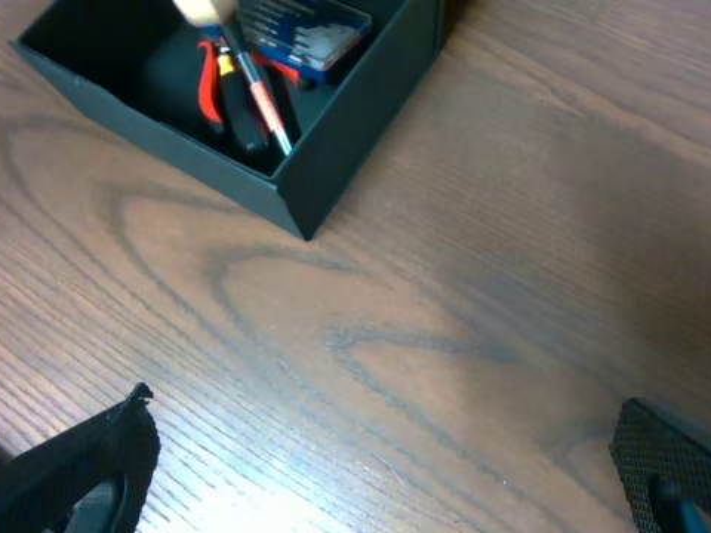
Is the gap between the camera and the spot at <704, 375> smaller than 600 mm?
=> Yes
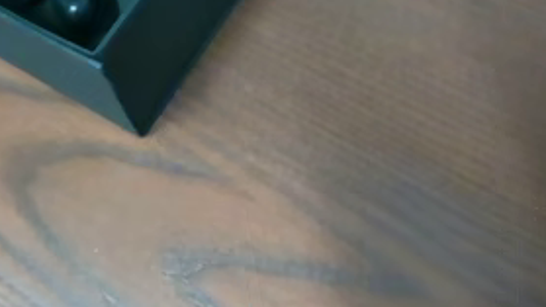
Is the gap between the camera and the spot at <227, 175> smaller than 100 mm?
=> No
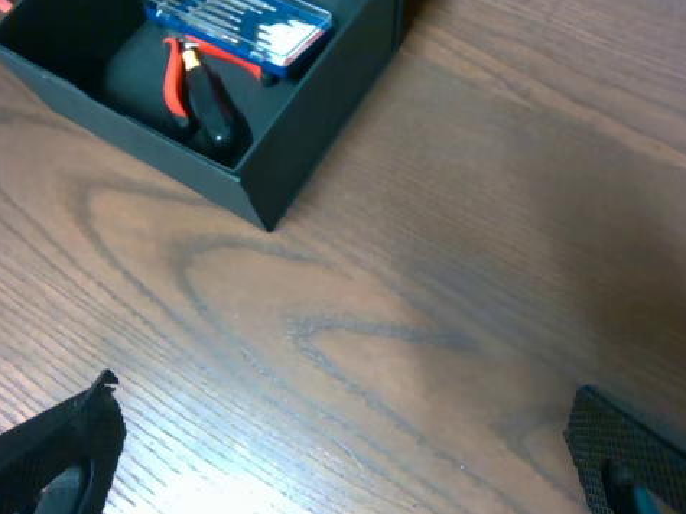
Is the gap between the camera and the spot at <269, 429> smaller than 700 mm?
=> Yes
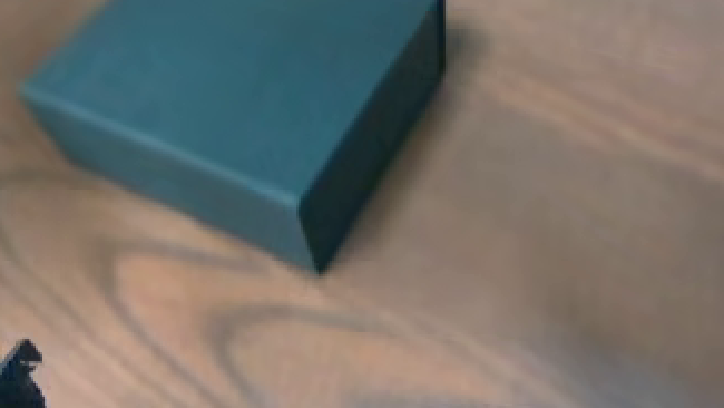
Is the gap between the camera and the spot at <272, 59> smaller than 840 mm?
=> Yes
